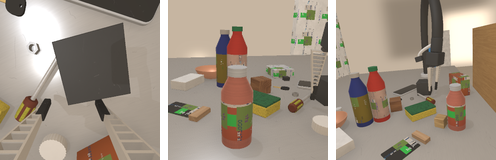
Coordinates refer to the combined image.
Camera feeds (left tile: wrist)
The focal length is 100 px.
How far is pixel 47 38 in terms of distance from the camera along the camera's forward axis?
0.151 meters

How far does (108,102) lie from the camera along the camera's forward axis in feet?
0.541

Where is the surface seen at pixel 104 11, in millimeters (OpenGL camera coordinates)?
(32, 90, -140)

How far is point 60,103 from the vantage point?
0.545 feet

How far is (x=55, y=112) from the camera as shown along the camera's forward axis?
0.554 ft

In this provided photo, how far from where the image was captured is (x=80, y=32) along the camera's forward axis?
15.0 cm

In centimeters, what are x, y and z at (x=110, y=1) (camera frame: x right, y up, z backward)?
(3.9, 10.0, -13.7)

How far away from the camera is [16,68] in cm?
15.8

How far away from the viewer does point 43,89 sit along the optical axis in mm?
163

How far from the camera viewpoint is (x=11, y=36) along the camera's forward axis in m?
0.151

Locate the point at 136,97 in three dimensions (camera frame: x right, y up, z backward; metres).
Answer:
(0.092, -0.029, -0.163)

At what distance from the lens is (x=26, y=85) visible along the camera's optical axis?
162 mm

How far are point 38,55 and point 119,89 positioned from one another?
0.130m
